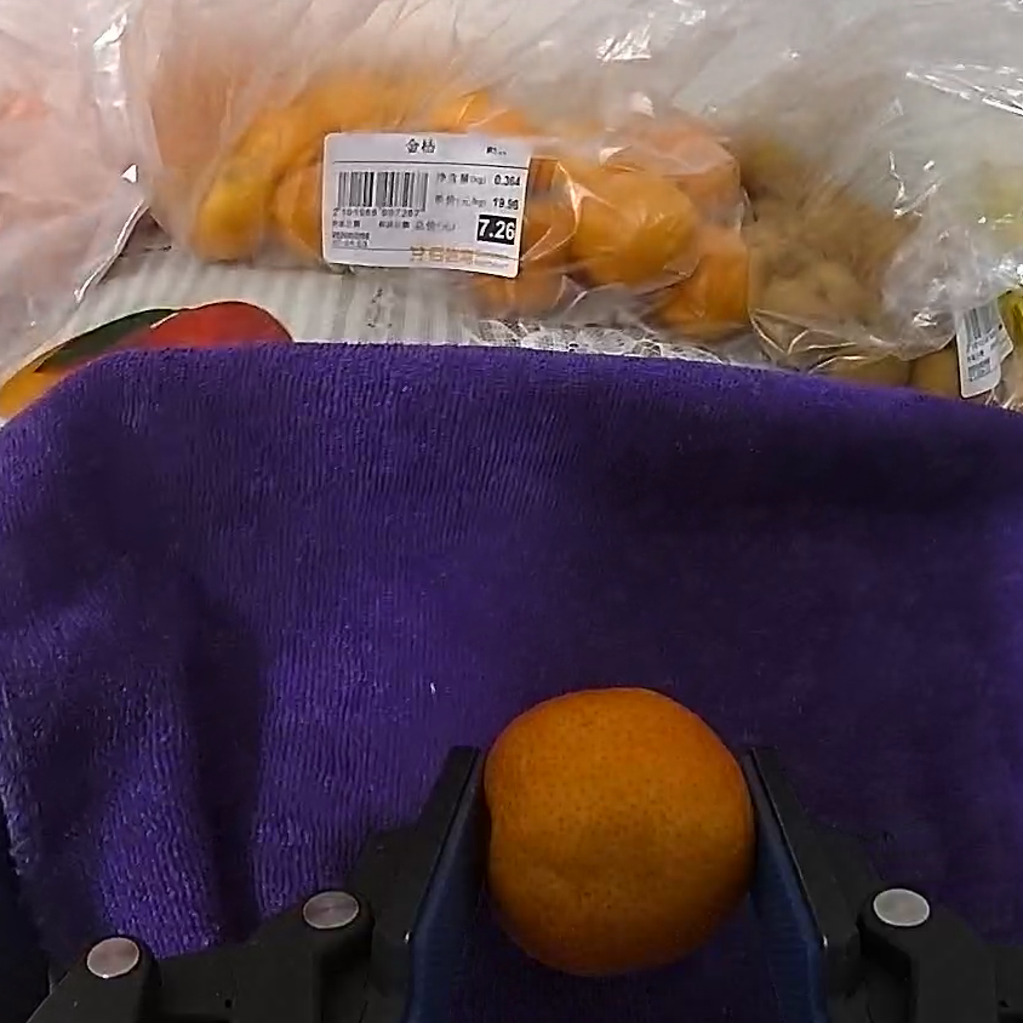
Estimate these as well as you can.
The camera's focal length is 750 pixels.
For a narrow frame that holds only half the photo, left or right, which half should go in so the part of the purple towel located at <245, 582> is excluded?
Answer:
Right
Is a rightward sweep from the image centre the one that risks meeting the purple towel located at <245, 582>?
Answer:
No
